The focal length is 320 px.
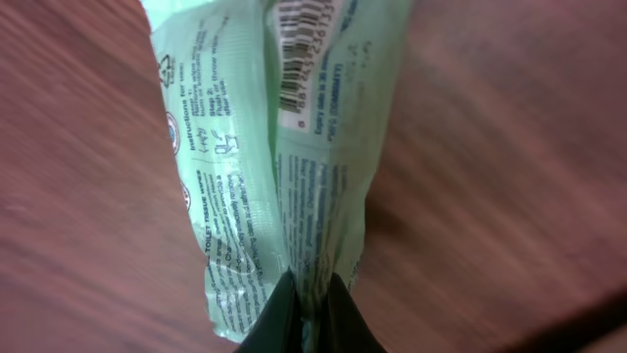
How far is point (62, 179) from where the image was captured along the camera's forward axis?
0.142m

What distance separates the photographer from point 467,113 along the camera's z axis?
0.111 meters

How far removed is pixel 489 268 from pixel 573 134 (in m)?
0.058

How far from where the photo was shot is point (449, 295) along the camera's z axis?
0.435ft

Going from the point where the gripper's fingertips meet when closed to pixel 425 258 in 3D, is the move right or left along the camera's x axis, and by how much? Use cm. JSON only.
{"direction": "right", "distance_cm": 4.7}

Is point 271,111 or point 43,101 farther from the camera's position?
point 43,101

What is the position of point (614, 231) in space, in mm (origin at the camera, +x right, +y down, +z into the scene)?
(112, 21, 116)

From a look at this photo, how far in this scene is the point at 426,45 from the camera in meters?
0.106

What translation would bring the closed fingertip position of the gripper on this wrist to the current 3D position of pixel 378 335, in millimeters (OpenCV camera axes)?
(31, 38, 49)

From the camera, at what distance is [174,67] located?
9.0 centimetres

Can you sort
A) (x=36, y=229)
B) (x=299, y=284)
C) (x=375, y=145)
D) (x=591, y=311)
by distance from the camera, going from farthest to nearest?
(x=36, y=229), (x=591, y=311), (x=375, y=145), (x=299, y=284)

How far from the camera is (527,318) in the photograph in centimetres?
13.1

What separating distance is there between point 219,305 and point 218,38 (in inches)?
3.23

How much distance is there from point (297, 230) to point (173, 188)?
0.076m

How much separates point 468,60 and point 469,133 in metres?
0.025

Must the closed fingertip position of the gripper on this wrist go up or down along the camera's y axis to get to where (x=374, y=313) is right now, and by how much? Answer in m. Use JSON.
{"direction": "down", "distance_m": 0.027}

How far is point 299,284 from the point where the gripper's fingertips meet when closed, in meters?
0.017

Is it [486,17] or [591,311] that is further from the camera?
[591,311]

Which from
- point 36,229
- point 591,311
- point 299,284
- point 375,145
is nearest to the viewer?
point 299,284

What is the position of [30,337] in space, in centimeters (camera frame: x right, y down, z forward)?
(-15.6, 9.1, 17.6)

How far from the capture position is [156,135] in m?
0.129

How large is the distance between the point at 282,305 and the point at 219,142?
4.6 cm

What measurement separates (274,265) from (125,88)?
0.093m

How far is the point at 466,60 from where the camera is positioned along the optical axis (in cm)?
10.6

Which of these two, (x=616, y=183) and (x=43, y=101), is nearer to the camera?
(x=616, y=183)

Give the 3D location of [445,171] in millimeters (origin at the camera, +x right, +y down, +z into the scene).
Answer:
(50, -1, 118)

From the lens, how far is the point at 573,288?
0.124 metres
